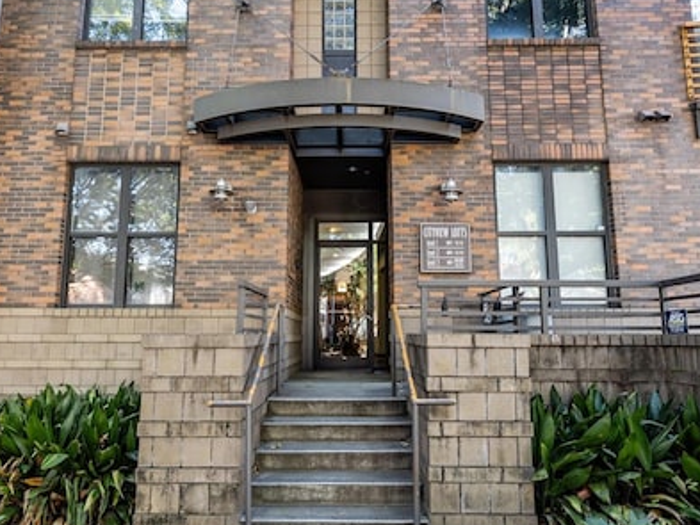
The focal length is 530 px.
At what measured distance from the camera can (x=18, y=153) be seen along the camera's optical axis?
779cm

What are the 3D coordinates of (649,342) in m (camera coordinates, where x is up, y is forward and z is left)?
(-0.89, 5.87, -3.29)

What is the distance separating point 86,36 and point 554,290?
812cm

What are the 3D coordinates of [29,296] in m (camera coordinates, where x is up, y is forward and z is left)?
(-0.48, 7.45, 4.52)

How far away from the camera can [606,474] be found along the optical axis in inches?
175

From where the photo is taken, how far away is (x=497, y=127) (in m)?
8.06

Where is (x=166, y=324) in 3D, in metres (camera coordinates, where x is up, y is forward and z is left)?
(-0.87, 7.37, 2.56)

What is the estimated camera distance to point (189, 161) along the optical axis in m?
7.80

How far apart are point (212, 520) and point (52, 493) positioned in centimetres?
159

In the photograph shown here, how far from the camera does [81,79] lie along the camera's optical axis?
802cm

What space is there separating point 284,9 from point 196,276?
14.0 feet

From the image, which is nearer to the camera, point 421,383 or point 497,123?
point 421,383

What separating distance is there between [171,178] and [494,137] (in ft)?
15.9

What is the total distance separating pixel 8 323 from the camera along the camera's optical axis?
735 cm

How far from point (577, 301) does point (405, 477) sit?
4.22 m

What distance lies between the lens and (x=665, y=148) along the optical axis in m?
7.99

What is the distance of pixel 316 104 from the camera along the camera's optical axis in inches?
265

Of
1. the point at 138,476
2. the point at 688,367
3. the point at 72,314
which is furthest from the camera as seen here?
the point at 72,314

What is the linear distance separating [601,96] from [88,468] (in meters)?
8.26

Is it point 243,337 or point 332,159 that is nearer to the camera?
point 243,337

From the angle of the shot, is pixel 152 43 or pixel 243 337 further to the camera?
pixel 152 43

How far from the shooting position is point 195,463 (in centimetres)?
436

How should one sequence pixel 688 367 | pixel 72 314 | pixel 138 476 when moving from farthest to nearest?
pixel 72 314 > pixel 688 367 > pixel 138 476
